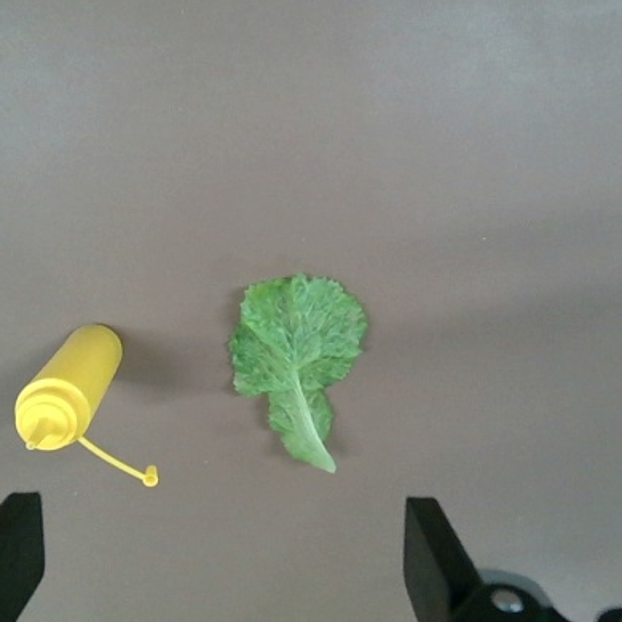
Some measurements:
In the camera image, which side of the gripper is the yellow squeeze bottle on: left or right?

Left.

Seen in the photo, is the yellow squeeze bottle positioned left or right of the green lettuce leaf?

Left.

